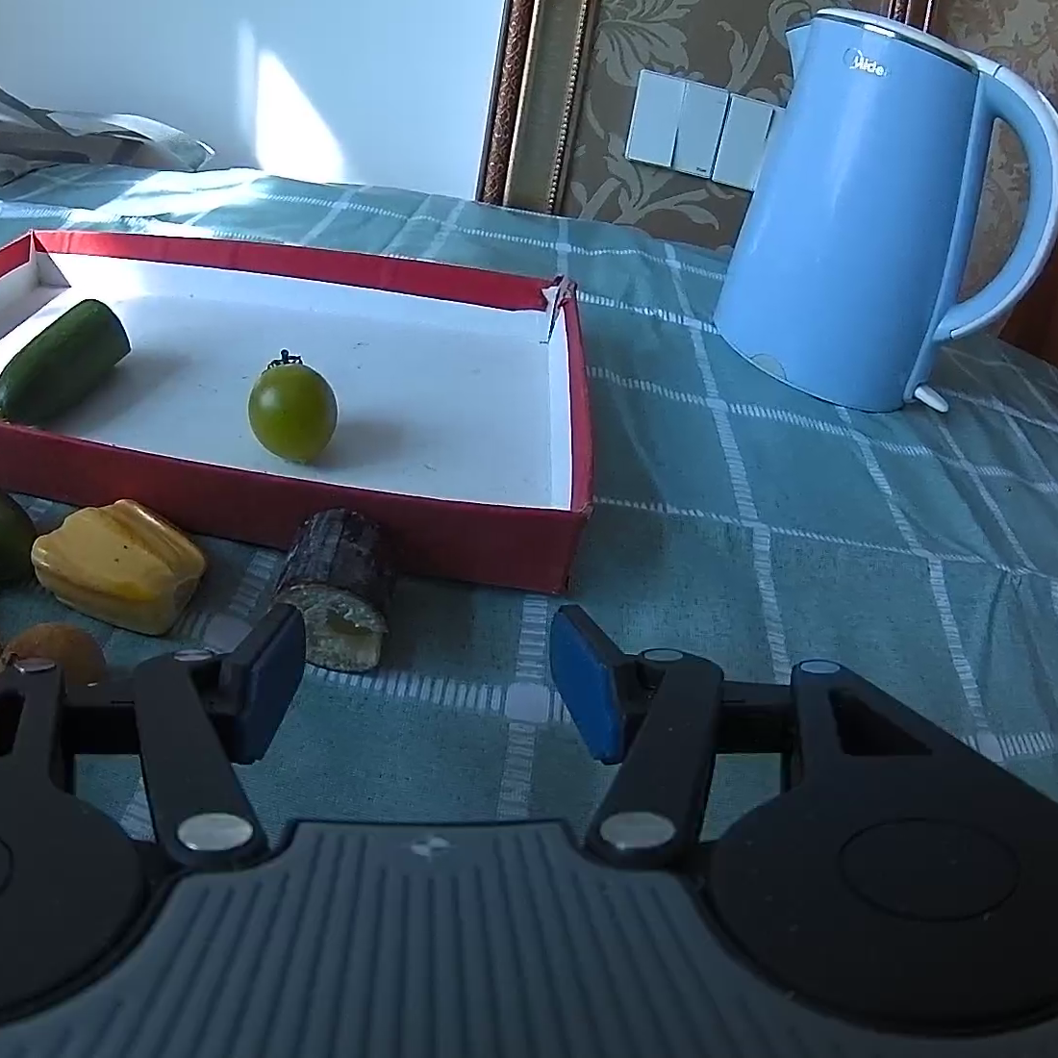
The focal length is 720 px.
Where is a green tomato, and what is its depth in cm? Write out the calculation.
Location: (291, 415)
Edge pixels: (256, 381), (329, 441)
Size in the image = √((329 - 256)² + (441 - 381)²) = 94 px
Real size ≈ 3.5 cm
Distance = focal length × real size / size in the image = 720 × 3.5 / 94 = 26.8 cm
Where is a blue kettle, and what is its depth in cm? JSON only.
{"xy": [866, 220], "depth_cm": 34.1}
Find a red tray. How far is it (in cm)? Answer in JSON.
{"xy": [434, 549], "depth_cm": 22.2}
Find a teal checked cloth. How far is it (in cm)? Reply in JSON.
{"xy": [818, 576], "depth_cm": 25.4}
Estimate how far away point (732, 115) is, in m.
0.58
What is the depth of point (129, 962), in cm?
3.9
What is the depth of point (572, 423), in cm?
27.2
